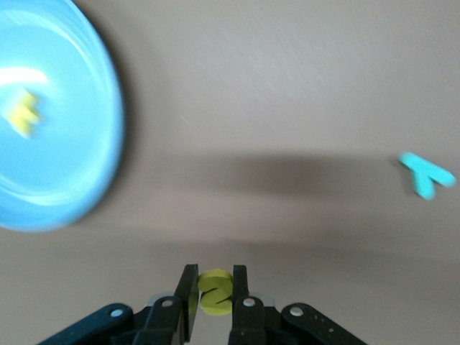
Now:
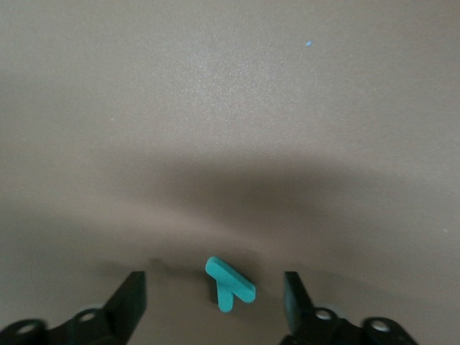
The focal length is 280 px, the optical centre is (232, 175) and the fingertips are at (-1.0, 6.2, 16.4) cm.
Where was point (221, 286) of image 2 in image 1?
[418, 172]
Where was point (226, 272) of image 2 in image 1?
[419, 160]
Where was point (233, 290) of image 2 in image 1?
[429, 174]
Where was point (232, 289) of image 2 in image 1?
[428, 173]
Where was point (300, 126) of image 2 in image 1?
out of view
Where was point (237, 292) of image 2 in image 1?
[434, 176]
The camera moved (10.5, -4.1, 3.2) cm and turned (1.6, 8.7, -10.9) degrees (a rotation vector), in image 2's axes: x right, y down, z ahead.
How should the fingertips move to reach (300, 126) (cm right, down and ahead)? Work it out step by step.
In image 1: out of view, so can't triangulate
Estimated depth: about 15.8 cm
Right of the camera = (x - centre x) * depth / focal length = (300 - 232) * 15.8 / 280 = 3.8 cm
Down from the camera = (y - centre y) * depth / focal length = (126 - 175) * 15.8 / 280 = -2.8 cm
Offset = (right, down, depth) - fingertips = (3.8, -2.8, 15.8) - (-1.0, 6.2, 16.4) = (4.8, -9.0, -0.6) cm
Is that point where the fingertips would close? no
